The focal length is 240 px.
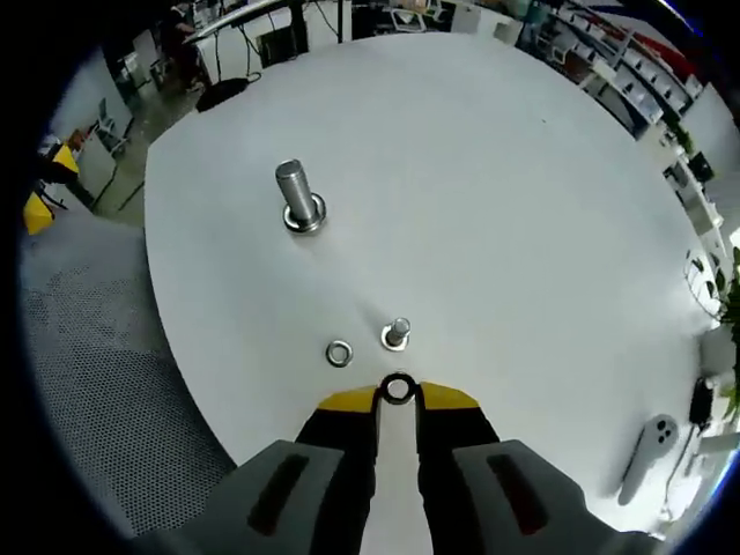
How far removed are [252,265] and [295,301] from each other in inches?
2.07

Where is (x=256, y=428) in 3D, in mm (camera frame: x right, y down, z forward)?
(-101, 115, 141)

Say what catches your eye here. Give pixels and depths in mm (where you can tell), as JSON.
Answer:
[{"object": "loose bolt", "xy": [397, 332]}, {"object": "threaded stud", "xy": [298, 198], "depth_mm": 157}, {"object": "spare washer", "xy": [340, 354], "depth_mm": 166}, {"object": "table", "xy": [556, 207], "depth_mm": 225}]

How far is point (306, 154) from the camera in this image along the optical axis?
0.747ft

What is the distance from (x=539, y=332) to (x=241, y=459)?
27.1 centimetres

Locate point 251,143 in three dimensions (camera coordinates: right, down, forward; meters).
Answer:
(-0.169, -0.166, 0.235)

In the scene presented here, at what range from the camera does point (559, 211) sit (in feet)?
0.734

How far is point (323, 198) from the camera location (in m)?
0.208

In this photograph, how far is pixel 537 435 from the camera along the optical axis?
0.147 m

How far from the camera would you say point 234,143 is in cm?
23.7

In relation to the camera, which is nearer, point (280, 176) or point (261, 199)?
point (280, 176)

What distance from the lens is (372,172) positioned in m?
0.220

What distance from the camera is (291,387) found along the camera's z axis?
0.508 ft

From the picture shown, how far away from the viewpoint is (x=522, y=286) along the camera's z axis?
191 mm

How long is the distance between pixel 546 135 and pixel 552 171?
9.6 cm

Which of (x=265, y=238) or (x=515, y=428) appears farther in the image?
(x=265, y=238)

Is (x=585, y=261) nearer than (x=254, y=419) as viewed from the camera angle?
No

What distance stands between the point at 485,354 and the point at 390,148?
0.217m
